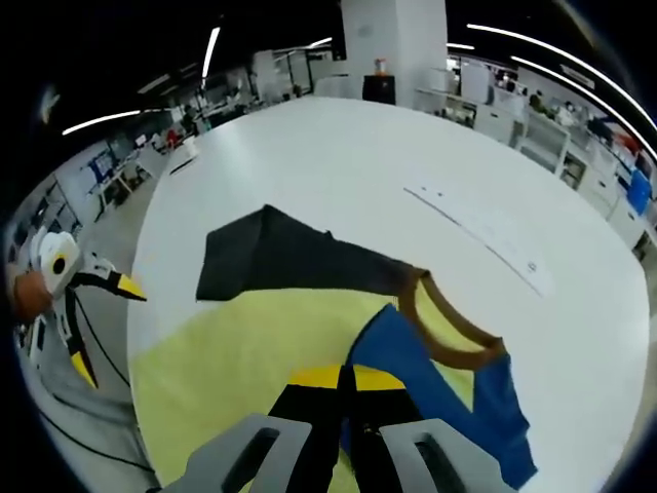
### How far off is the blue sleeve at x=457, y=406 from whoever took this picture in inches? Answer in a sentence.
It's roughly 5.6 in from the lens.

### I want the one farther from the camera, the spot at x=245, y=317 or the brown collar at x=452, y=347. Tell me briefly.
the spot at x=245, y=317

### In terms of distance from the camera, by what margin does the spot at x=202, y=172 exceed the spot at x=479, y=288 in inches? Answer in a sentence.
The spot at x=202, y=172 is farther by 13.7 in.

### Where along the depth axis is the dark grey sleeve at x=277, y=257, counting from the camera in inches? Tell me briefly.
11.1 in from the camera.

### Is distance camera to the spot at x=153, y=293 smaller than 6 in? True or false?
False

### depth check: the spot at x=258, y=103 vs the spot at x=216, y=316, which is farther
Tell me briefly.
Farther: the spot at x=258, y=103

### Are the camera and the spot at x=396, y=103 more than 200 in apart? True or false?
False

### Tell me how far it is between the dark grey sleeve at x=277, y=257 and the blue sleeve at x=457, y=406. Give it in inches. Tell me briefly.
Roughly 10.7 in in a straight line.

